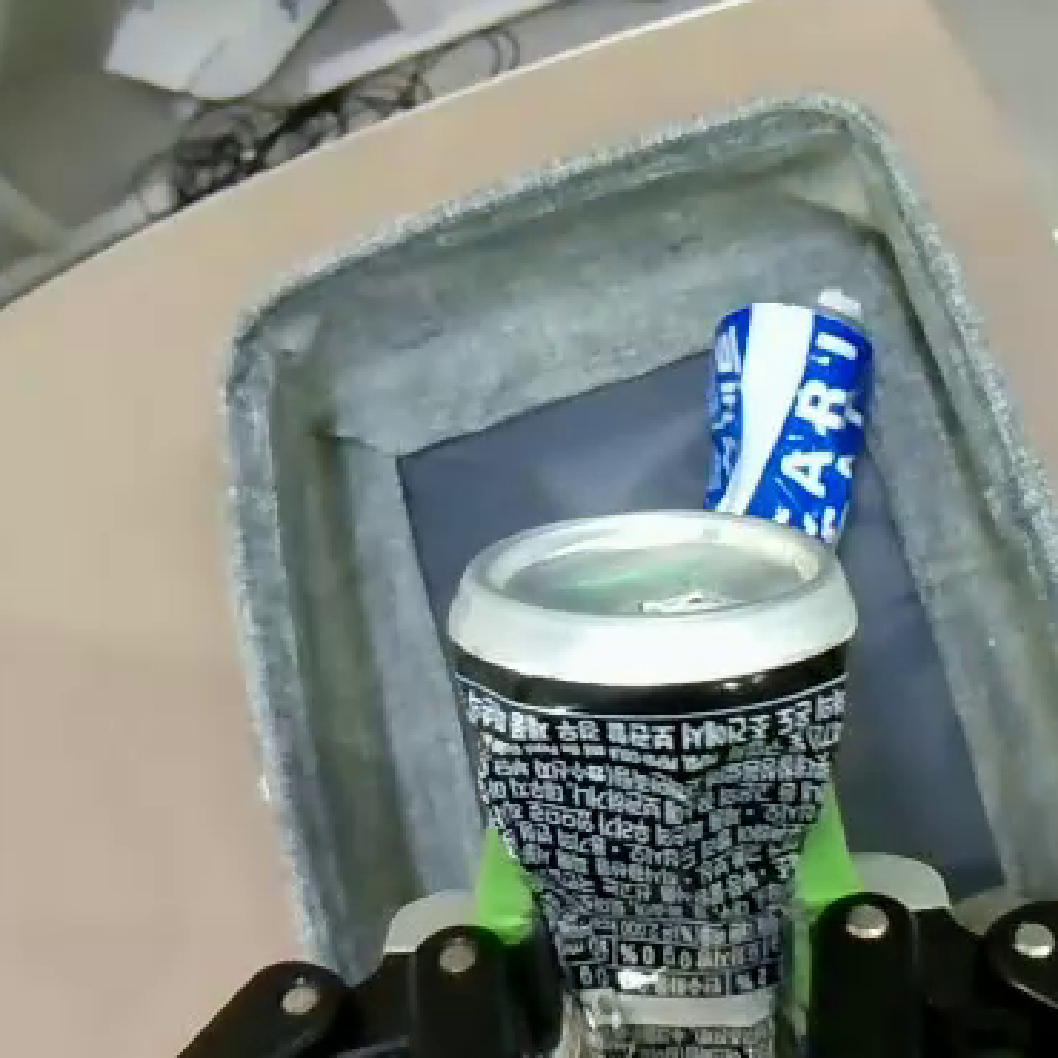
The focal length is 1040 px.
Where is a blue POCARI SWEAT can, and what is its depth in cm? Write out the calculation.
Position in the image: (793, 361)
Endpoints: (709, 412), (864, 416)
Size in pixels = √((864 − 709)² + (416 − 412)²) = 155 px
Real size ≈ 4.8 cm
Distance from the camera = focal length × real size / size in pixels = 1040 × 4.8 / 155 = 32.2 cm
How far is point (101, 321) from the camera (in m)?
0.436
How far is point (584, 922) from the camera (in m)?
0.113
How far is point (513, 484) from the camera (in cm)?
36.2
